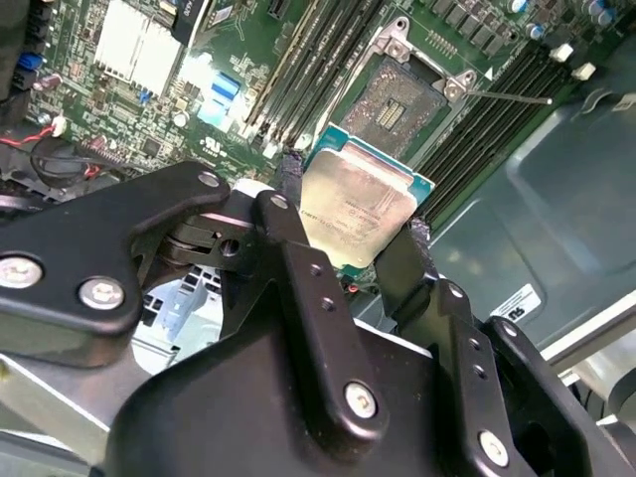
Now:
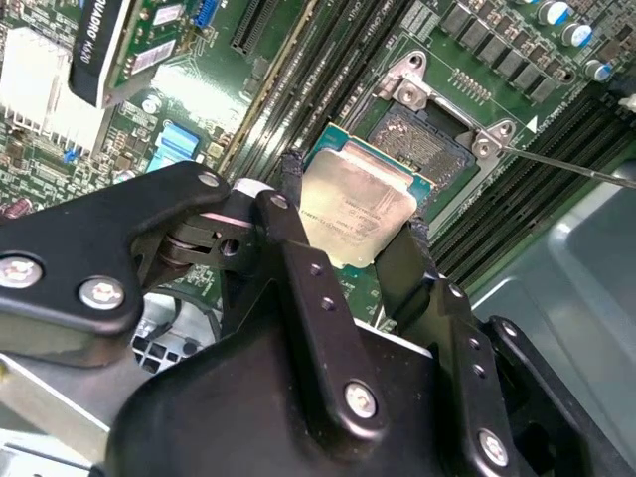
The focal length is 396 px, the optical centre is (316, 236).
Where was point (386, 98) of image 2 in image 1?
[379, 53]
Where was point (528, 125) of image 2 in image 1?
[486, 74]
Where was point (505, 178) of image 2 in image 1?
[470, 117]
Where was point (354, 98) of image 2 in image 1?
[356, 54]
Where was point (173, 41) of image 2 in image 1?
[231, 6]
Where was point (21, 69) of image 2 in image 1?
[115, 30]
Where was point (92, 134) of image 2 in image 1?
[161, 82]
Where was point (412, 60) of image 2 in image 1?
[399, 24]
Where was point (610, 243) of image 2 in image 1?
[547, 163]
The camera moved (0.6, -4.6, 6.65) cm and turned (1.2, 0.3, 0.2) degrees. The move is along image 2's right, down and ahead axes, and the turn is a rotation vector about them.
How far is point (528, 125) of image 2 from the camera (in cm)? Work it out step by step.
In image 1: (486, 74)
Lens distortion: small
Corrected for the turn = (486, 74) rotated by (-1.2, -0.3, -0.2) degrees = (482, 83)
Disparity in x = 482 - 528 = -46 px
Pixels from centre = 482 - 316 = 166 px
Depth = (focal length · move right - pixels from centre · move ahead) / disparity = (396 · 0.6 - 166 · 6.65) / (-46) = (237.6 - 1103.9) / (-46) = -866.3 / (-46) = 18.8 cm
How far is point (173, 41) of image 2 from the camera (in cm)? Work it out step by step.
In image 1: (231, 6)
Lens distortion: small
Corrected for the turn = (231, 6) rotated by (-1.2, -0.3, -0.2) degrees = (229, 17)
Disparity in x = 229 - 173 = 56 px
Pixels from centre = 229 - 316 = -87 px
Depth = (focal length · move right - pixels from centre · move ahead) / disparity = (396 · 0.6 - (-87) · 6.65) / 56 = (237.6 - (-578.55)) / 56 = 816.15 / 56 = 14.6 cm
